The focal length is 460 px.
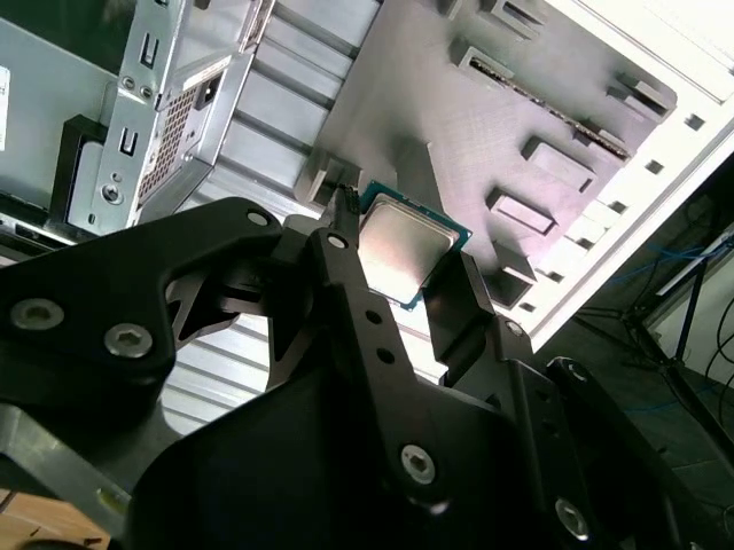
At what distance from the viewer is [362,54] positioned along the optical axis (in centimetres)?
31.4

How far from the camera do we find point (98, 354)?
2.54 inches

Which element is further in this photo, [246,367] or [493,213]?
[246,367]

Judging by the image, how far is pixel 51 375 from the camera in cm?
6.3

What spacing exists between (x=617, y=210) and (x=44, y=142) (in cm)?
39.9

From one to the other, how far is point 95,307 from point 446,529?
2.48 inches

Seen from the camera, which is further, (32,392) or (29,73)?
(29,73)

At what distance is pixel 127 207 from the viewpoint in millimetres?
197

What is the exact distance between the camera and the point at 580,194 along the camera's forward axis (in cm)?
36.4

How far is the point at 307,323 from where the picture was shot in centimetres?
10.4

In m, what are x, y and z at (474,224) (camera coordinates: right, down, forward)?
(0.091, -0.040, 0.383)

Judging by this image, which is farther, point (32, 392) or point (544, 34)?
point (544, 34)

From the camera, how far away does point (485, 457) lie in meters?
0.08

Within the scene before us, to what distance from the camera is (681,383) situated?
110.0cm

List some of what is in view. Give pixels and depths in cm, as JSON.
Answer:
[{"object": "cpu", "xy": [401, 245], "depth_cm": 15.3}, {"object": "grey fixture plate", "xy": [459, 127], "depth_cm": 33.8}]

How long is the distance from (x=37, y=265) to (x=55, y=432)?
1.08 inches

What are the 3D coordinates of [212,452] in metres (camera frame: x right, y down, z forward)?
(-0.021, 0.025, 0.062)

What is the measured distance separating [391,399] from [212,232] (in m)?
0.06
